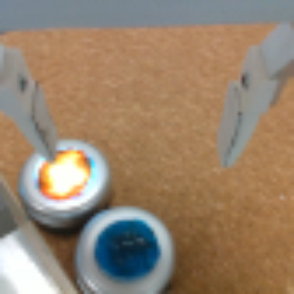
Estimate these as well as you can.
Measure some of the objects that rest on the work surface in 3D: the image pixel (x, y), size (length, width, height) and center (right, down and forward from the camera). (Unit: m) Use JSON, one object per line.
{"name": "silver jar with orange light", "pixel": [68, 190], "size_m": [0.066, 0.060, 0.042], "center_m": [-0.061, 0.033, 0.290]}

